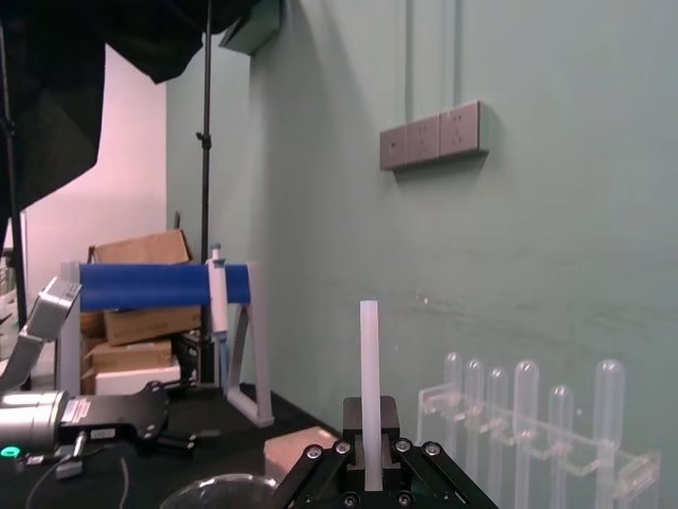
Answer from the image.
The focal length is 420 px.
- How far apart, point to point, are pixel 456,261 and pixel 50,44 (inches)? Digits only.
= 49.3
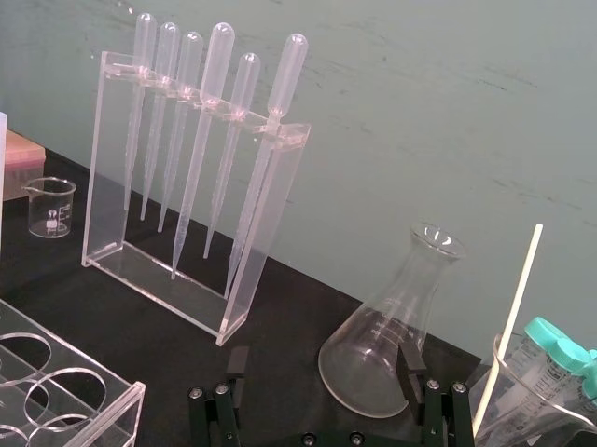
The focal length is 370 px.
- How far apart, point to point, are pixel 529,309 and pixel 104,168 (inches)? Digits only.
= 25.9
